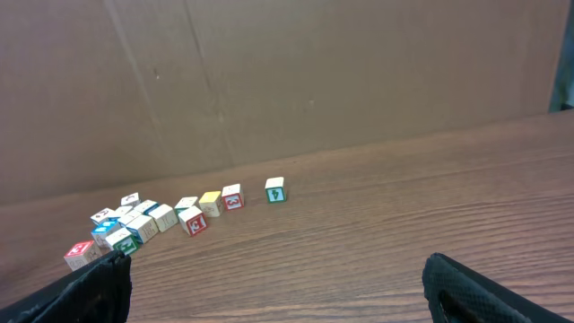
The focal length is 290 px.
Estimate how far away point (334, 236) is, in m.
0.380
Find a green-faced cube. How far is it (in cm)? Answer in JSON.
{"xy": [275, 193], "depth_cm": 47.7}
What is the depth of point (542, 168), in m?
0.422
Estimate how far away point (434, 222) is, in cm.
36.8
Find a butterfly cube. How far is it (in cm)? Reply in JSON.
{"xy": [84, 252], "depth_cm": 40.9}
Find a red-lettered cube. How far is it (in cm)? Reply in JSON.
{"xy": [192, 216], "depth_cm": 43.8}
